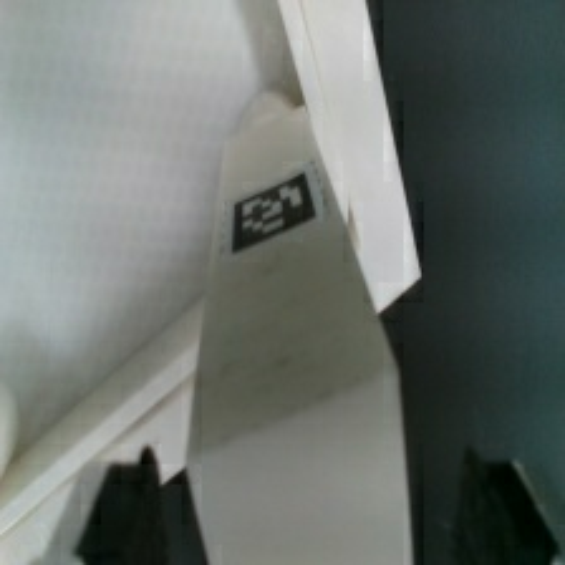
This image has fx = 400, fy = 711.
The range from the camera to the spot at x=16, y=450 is 21 cm.
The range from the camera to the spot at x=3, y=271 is 18 cm.
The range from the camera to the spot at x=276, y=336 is 7 cm.
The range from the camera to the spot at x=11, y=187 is 17 cm.
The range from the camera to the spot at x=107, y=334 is 19 cm.
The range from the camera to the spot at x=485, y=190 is 19 cm.
